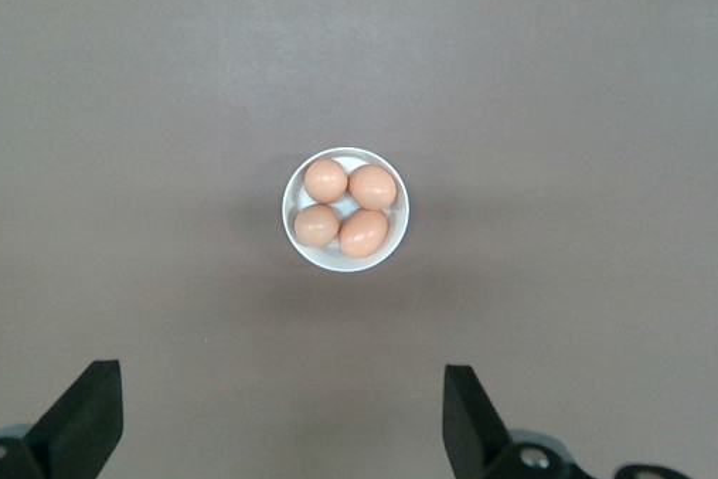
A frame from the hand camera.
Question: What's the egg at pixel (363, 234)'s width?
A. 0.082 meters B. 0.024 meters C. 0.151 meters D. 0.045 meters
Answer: D.

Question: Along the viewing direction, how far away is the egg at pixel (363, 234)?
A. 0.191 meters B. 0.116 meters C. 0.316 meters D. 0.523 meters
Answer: D.

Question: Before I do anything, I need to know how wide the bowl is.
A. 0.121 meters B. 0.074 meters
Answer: A.

